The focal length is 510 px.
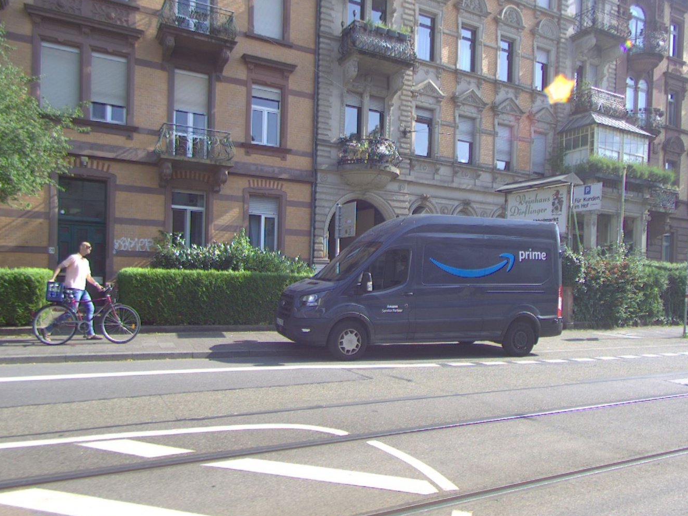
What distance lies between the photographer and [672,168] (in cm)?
2939

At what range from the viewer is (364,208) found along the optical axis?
2256 cm

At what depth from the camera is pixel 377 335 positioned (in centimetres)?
926

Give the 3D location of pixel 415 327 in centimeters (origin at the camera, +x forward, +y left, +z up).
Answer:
(965, -133, -125)

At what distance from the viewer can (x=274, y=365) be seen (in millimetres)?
8050

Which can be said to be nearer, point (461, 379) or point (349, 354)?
point (461, 379)

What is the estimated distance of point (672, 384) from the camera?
7.84 m

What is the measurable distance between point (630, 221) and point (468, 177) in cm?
871

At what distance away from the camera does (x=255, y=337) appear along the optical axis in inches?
422

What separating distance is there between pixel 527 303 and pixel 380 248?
11.4 feet

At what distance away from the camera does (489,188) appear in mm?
22505

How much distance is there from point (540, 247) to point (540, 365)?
9.28 feet

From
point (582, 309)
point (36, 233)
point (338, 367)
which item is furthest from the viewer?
point (582, 309)

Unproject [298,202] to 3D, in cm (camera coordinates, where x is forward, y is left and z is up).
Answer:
(1833, 163, 187)

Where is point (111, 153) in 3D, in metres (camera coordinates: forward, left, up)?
(15.24, 6.93, 2.99)

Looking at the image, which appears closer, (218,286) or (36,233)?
(218,286)

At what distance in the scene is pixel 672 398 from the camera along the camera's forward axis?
6891 millimetres

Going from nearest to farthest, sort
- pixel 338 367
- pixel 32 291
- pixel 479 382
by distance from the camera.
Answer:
pixel 479 382 < pixel 338 367 < pixel 32 291

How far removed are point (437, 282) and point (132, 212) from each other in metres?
10.3

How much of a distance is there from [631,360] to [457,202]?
1264 centimetres

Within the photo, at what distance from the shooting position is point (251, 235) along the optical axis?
18.1 metres

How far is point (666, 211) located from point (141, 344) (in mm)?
29258

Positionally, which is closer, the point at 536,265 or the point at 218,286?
the point at 536,265
